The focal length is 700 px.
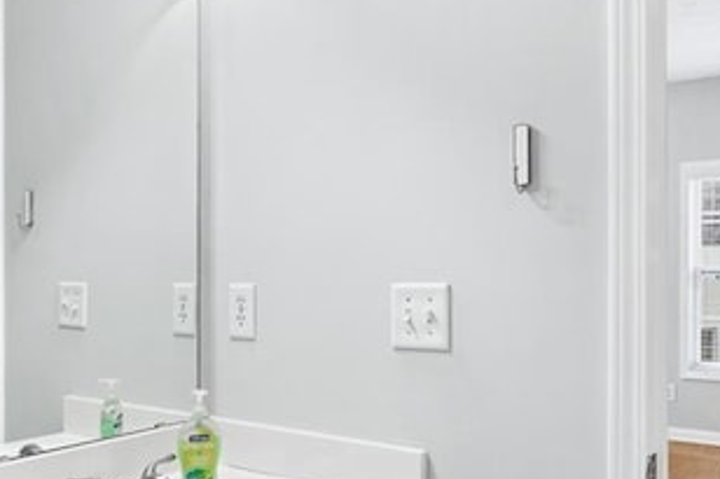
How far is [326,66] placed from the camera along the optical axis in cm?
148

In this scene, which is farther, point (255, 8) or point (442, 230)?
point (255, 8)

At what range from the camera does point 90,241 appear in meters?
1.48

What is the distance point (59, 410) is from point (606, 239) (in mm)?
1064

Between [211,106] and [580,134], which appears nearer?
[580,134]

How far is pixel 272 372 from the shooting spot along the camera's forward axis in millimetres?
1504

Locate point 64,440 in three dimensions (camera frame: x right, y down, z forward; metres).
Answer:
(-0.57, 0.39, 1.34)

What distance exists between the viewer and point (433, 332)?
4.23ft

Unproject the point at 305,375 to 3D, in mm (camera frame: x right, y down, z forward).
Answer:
(-115, 289, 1452)

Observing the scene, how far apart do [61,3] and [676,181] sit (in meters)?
4.77

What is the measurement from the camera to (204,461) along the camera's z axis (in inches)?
53.2

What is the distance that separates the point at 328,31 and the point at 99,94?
50 cm

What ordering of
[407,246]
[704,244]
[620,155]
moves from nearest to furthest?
1. [620,155]
2. [407,246]
3. [704,244]

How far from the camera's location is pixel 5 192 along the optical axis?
1317 millimetres

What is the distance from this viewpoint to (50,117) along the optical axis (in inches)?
56.7

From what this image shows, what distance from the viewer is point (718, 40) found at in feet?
14.2

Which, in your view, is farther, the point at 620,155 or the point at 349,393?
the point at 349,393

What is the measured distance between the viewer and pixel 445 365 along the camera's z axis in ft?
4.19

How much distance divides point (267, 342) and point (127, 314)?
31cm

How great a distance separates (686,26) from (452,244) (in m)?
3.51

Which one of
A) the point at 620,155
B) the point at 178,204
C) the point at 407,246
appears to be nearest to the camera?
the point at 620,155

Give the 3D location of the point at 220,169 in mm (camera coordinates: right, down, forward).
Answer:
(-315, -152, 1627)

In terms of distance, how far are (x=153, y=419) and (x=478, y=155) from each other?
0.89m
